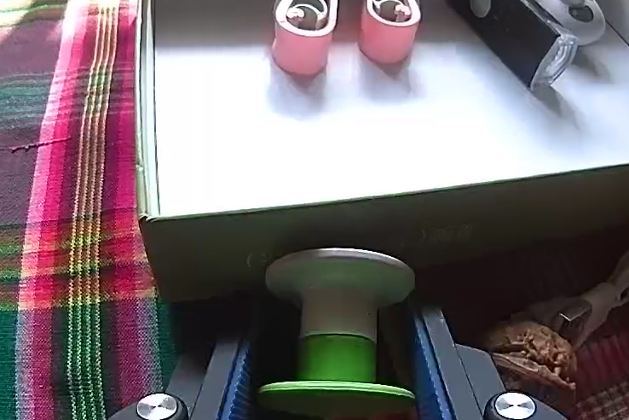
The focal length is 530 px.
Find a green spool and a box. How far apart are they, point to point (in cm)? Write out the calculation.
Green spool: pixel (340, 287), depth ≈ 10.9 cm
Box: pixel (429, 160), depth ≈ 17.0 cm
Difference across the image ≈ 4.1 cm
Depth difference = 17.0 - 10.9 = 6.1 cm
Straight-line distance = √(difference across the image² + depth difference²) = √(4.1² + 6.1²) = 7.3 cm
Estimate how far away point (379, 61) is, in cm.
19.8
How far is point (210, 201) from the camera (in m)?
0.146
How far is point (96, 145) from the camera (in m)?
0.155
